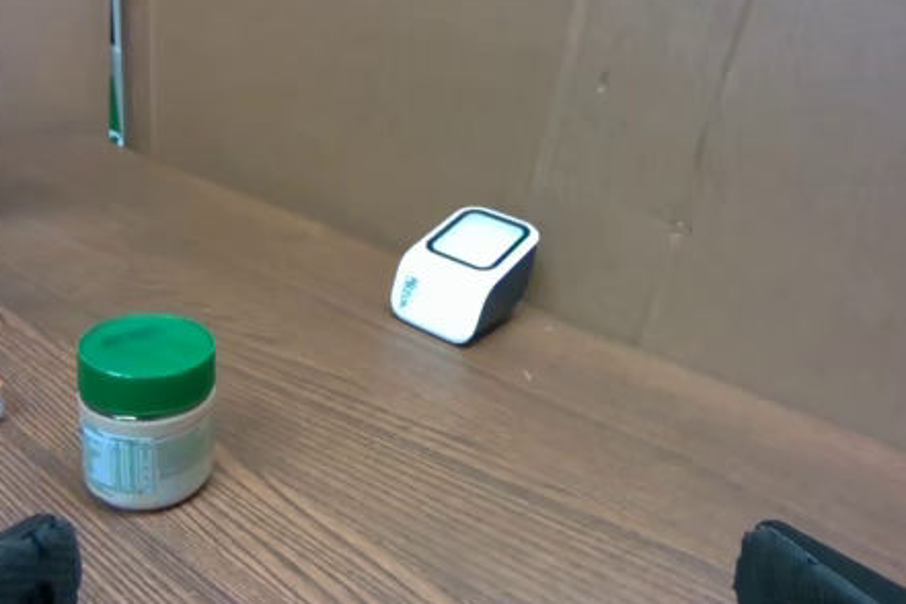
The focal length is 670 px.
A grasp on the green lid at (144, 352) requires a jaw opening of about 6.2 cm.
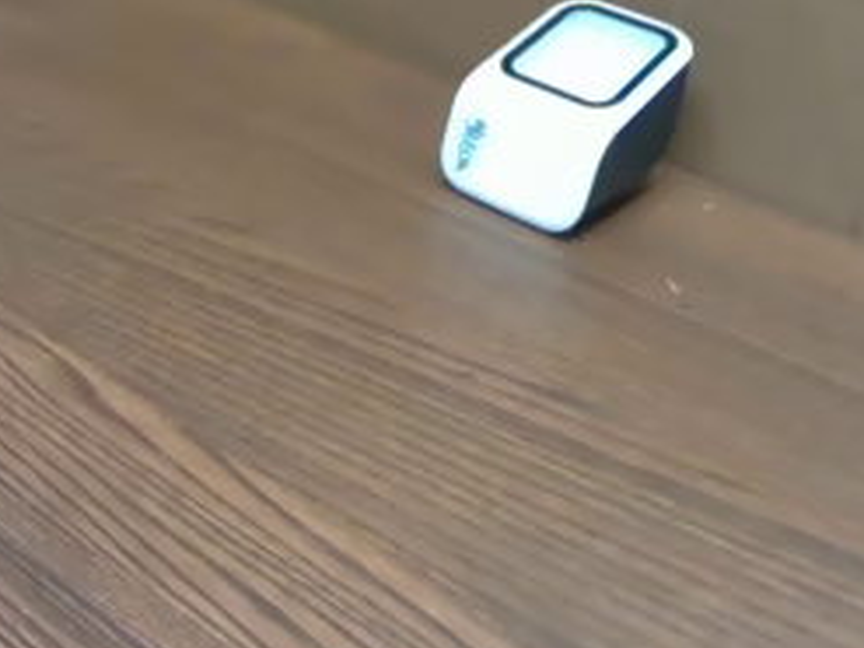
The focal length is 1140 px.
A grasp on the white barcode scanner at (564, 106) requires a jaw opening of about 11.3 cm.
